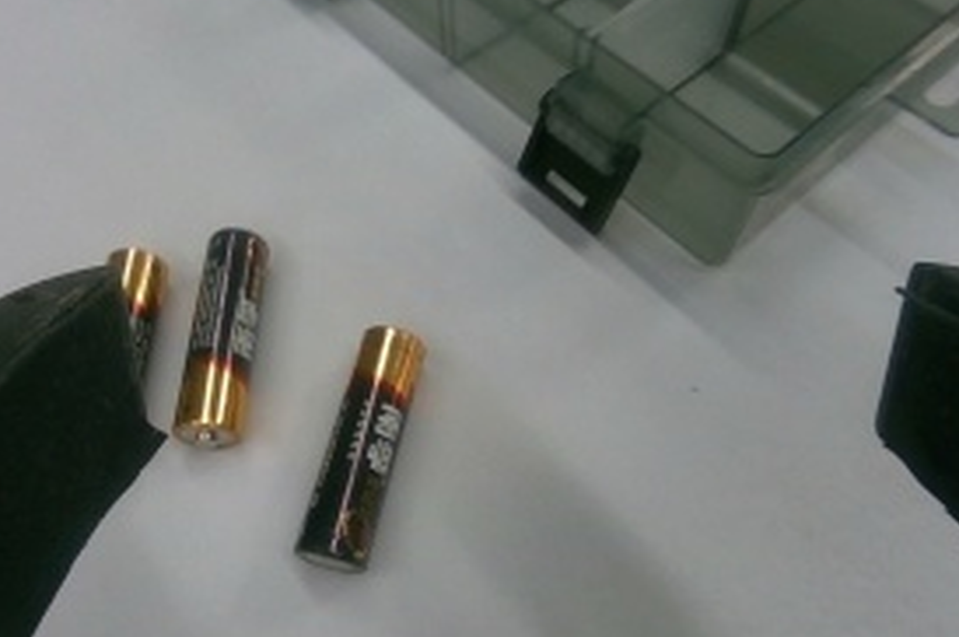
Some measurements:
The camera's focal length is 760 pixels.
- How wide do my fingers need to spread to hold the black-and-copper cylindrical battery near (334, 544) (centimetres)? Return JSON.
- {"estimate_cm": 1.3}
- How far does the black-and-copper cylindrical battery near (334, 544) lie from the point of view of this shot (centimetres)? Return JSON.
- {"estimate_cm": 14.1}
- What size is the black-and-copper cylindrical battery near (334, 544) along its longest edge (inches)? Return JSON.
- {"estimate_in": 2.0}
